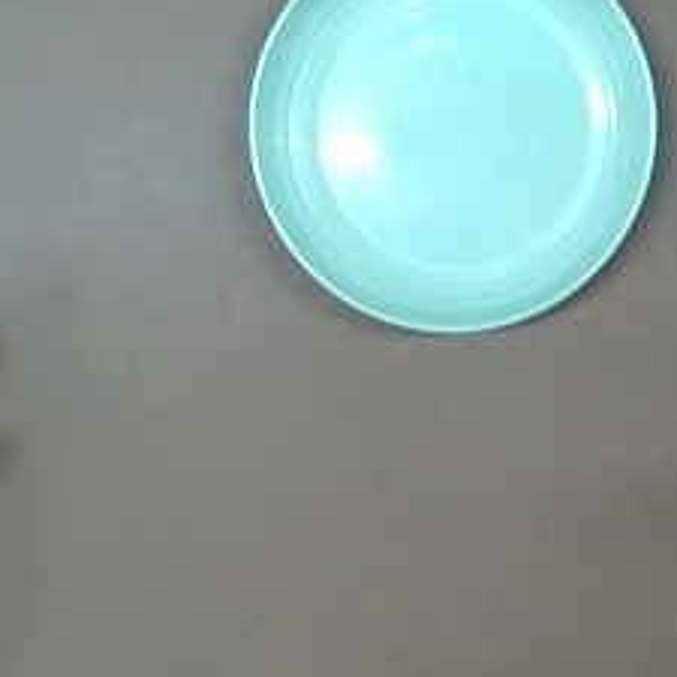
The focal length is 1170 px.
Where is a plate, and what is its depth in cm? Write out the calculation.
Pixel: (452, 103)
Edges: (251, 124), (654, 124)
Apparent size = 654 − 251 = 403 px
Real size ≈ 19.8 cm
Distance = focal length × real size / apparent size = 1170 × 19.8 / 403 = 57.5 cm
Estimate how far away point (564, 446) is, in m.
0.613
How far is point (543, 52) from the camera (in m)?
0.581
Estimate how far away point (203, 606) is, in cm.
62.5
